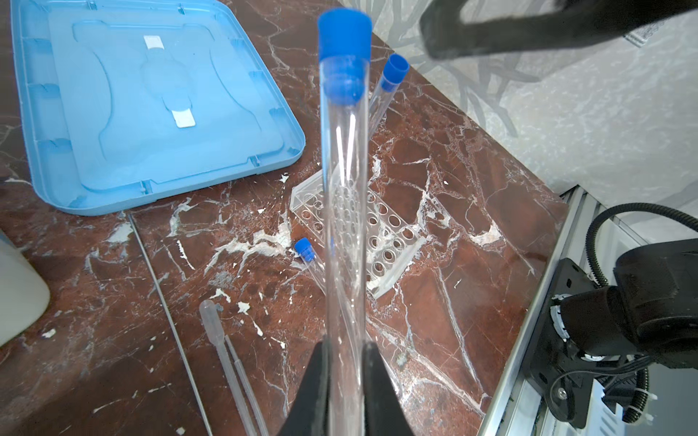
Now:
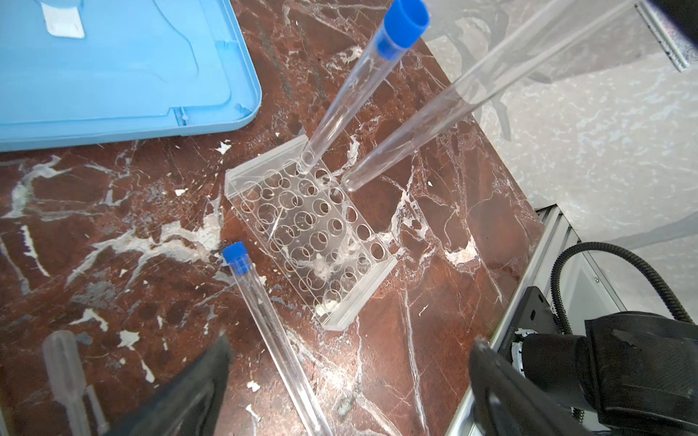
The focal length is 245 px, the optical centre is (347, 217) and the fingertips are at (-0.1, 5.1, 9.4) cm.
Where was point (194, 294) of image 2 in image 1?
[279, 277]
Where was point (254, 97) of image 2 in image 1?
[299, 141]
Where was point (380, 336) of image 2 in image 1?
[422, 305]
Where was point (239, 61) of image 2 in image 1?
[286, 119]
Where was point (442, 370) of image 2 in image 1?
[484, 333]
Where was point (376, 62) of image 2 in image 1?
[382, 97]
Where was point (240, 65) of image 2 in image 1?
[287, 122]
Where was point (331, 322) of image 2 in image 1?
[380, 294]
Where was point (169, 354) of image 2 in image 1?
[269, 317]
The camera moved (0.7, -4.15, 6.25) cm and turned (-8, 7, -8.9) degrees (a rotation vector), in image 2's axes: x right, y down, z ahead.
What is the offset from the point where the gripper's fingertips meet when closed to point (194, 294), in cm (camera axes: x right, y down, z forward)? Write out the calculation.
Match in image 1: (279, 277)
Lens distortion: small
Without the rotation = (279, 277) rotated by (8, -7, 8.9) degrees = (241, 230)
Shift in y = 230 - 294 = -64 px
Pixels from centre = 230 - 217 = 13 px
Depth = (focal length * move down - pixels from centre * move ahead) / shift = (245 * (-4.15) - 13 * 6.25) / (-64) = (-1016.75 - 81.25) / (-64) = -1098 / (-64) = 17.2 cm
Right of the camera: about -10.8 cm
Down from the camera: about 5.1 cm
From the fingertips = (right, down, depth) - fingertips = (-10.8, 5.1, 17.2) - (-0.1, 5.1, 9.4) = (-10.7, 0.0, 7.8) cm
Is that point where the fingertips would close? no
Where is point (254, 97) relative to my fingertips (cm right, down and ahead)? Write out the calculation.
Match in image 1: (299, 141)
Lens distortion: small
Without the rotation = (299, 141) rotated by (8, -7, 8.9) degrees = (280, 89)
Shift in x = 280 - 254 = 26 px
Pixels from centre = 280 - 347 = -67 px
Depth = (focal length * move right - pixels from centre * move ahead) / shift = (245 * 0.7 - (-67) * 6.25) / 26 = (171.5 - (-418.75)) / 26 = 590.25 / 26 = 22.7 cm
Right of the camera: about -8.7 cm
Down from the camera: about -10.4 cm
From the fingertips = (right, down, depth) - fingertips = (-8.7, -10.4, 22.7) - (-0.1, 5.1, 9.4) = (-8.6, -15.5, 13.3) cm
Is that point where the fingertips would close? no
